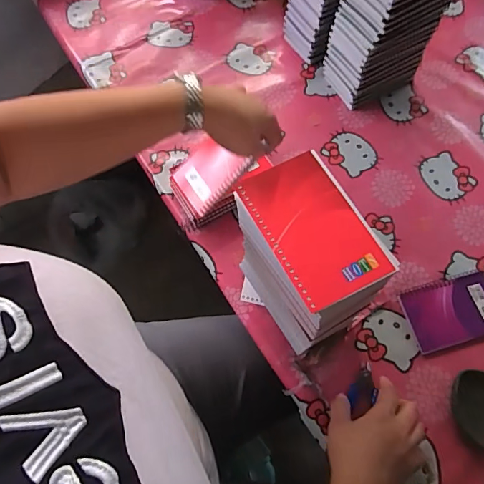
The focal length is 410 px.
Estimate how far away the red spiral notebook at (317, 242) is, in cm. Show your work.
Edge pixels: (271, 168), (357, 292)
Real size ~ 12.7 cm
Apparent size = sqrt((357 - 271)**2 + (292 - 168)**2) = 151 px
Distance = focal length * real size / apparent size = 410 * 12.7 / 151 = 34.5 cm
